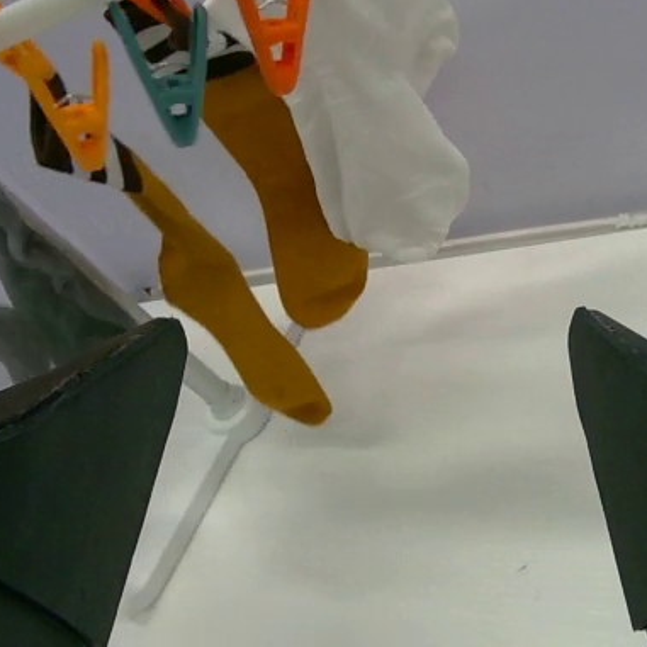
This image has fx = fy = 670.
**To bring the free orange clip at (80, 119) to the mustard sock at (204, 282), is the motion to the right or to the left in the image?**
right

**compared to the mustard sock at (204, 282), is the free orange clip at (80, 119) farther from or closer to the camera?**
closer

